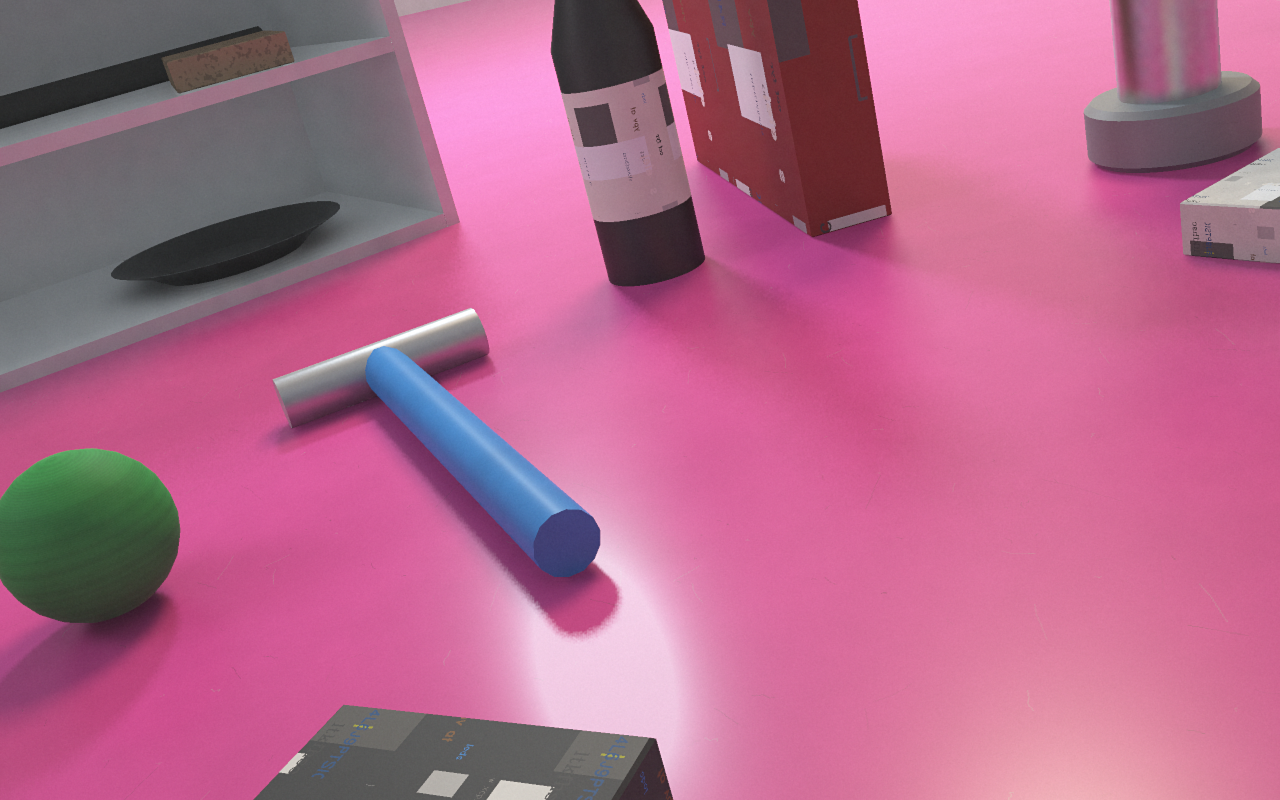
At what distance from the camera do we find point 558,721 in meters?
0.350

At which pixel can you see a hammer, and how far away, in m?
(451, 433), 0.507 m

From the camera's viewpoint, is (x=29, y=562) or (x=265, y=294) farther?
(x=265, y=294)

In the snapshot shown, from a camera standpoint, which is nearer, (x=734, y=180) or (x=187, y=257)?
(x=734, y=180)

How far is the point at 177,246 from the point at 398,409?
576 millimetres

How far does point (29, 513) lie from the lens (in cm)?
44.2

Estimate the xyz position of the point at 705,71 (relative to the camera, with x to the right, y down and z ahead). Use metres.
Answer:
(0.047, -0.234, 0.874)

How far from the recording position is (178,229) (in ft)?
3.801

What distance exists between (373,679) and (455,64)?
2044 millimetres

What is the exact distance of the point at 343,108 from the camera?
1.089 meters

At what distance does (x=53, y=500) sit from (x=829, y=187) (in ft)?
1.486

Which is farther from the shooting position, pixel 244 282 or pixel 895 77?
pixel 895 77

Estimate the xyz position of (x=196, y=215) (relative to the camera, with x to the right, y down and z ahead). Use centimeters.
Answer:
(-42.1, -17.5, 116.5)

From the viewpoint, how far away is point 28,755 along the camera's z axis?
15.75 inches

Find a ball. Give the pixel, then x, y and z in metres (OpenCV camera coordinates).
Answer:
(86, 535), at (-0.199, 0.049, 0.442)

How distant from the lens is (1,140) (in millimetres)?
881

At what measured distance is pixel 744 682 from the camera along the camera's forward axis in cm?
34.6

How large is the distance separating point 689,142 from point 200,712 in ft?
2.553

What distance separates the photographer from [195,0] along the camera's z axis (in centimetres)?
112.6
